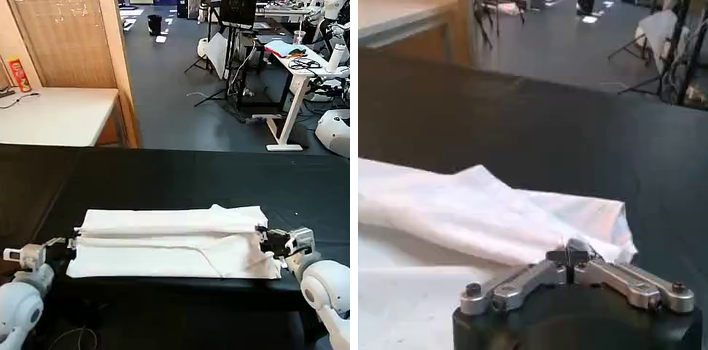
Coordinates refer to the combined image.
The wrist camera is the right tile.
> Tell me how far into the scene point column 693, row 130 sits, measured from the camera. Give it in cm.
~45.7 centimeters
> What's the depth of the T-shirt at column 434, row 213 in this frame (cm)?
~26.6 centimeters
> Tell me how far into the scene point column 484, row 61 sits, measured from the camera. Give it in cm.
~302.8 centimeters
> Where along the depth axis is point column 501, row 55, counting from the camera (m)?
~3.178 meters
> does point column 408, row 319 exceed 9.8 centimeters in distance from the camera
yes
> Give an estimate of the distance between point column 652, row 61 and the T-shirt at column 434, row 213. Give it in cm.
~343.7 centimeters
